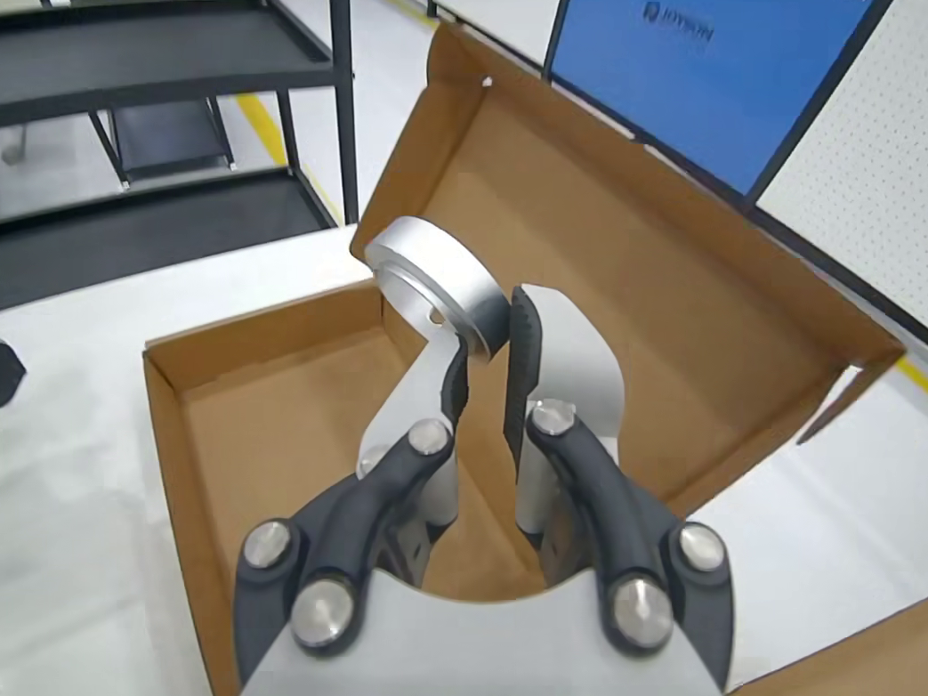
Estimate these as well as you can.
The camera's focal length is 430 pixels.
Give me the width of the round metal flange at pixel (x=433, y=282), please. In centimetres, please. About 4.5 centimetres
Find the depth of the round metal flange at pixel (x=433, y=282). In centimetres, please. About 10.9 centimetres
